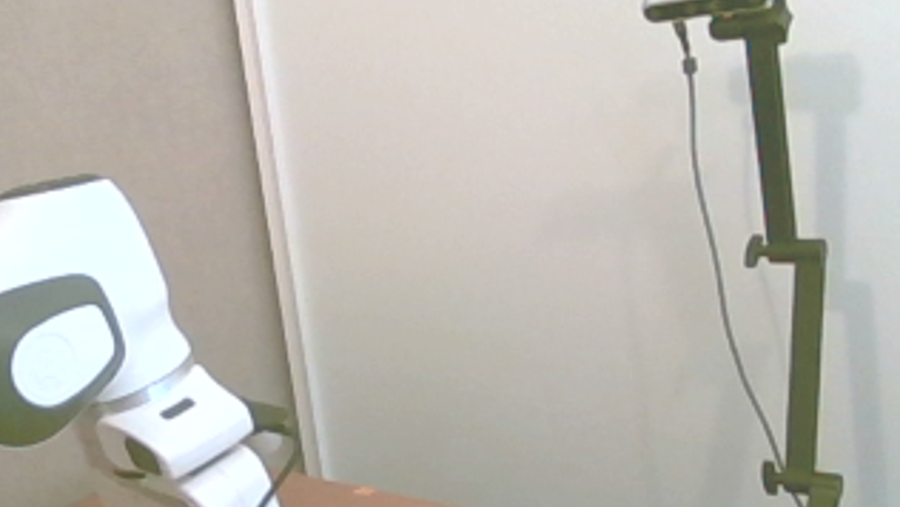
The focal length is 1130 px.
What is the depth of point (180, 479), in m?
0.663
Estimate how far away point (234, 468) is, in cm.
67.0
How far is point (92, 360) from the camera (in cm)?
62.7
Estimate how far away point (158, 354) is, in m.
0.687
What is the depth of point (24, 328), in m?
0.594
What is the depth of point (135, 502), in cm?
76.8
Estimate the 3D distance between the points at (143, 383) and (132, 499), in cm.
12.5
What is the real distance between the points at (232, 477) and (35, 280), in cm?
16.1
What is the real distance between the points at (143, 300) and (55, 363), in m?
0.083
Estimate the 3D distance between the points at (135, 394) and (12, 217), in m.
0.126
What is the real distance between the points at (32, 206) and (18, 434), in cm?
13.1
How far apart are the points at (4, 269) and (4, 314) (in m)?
0.036
